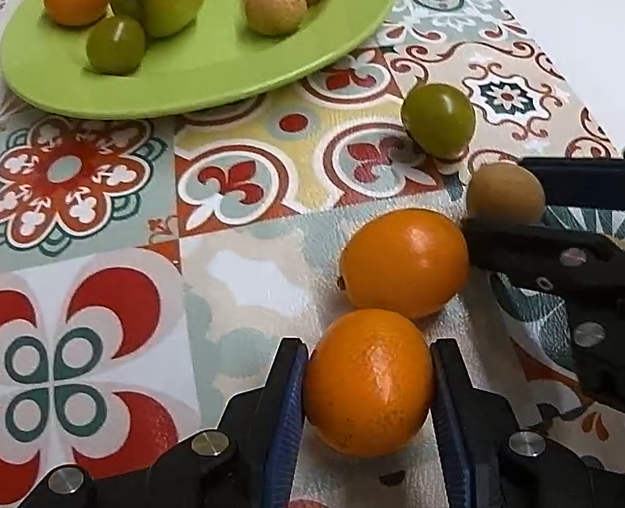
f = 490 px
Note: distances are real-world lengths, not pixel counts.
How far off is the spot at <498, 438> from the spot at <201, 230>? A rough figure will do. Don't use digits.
Five inches

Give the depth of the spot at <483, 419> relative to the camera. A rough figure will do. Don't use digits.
Three inches

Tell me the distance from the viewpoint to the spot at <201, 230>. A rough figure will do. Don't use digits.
Seven inches

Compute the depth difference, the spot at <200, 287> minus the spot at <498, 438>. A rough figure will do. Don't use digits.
Three inches

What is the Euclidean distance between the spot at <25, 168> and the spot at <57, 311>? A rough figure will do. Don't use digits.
Three inches

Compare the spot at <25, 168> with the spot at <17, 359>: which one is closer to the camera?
The spot at <17, 359>

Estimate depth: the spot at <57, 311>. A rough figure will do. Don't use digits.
Six inches

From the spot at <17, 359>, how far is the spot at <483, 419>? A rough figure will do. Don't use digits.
Six inches

